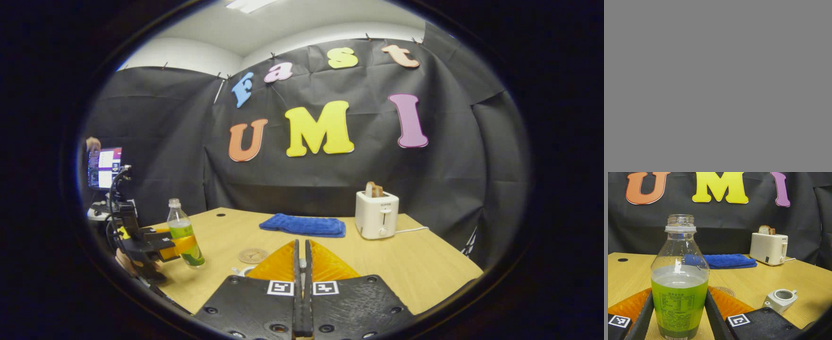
How far is the white toaster @ column 769, row 249 from where the picture was taken? Roughly is fine.
55 centimeters
Tell me the distance from the camera to the spot at pixel column 633, row 309. Roughly is fine.
8 centimeters
What is the depth value of the folded blue cloth @ column 727, row 260? Roughly is fine.
52 centimeters
What is the depth value of the spot at pixel column 727, row 205? Roughly is fine.
62 centimeters
The spot at pixel column 722, row 298 or the spot at pixel column 608, row 282: which one is nearer the camera?
the spot at pixel column 722, row 298
I'm trying to tell which is farther from the camera, the spot at pixel column 746, row 306 or the spot at pixel column 754, row 255.
the spot at pixel column 754, row 255
